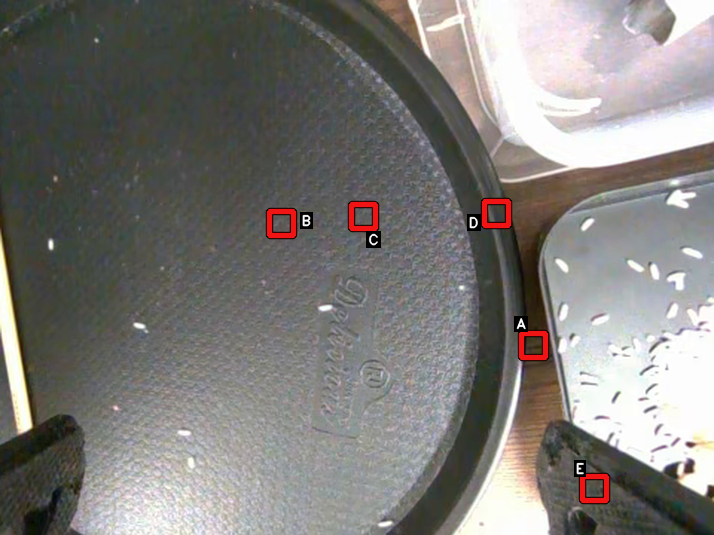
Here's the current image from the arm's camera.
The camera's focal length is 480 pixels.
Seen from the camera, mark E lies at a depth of 0.08 metres.
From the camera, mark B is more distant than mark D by 0.03 metres.
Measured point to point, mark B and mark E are 0.17 metres apart.
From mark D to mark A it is 0.07 metres.
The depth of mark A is 0.22 metres.
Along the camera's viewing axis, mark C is 0.22 metres out.
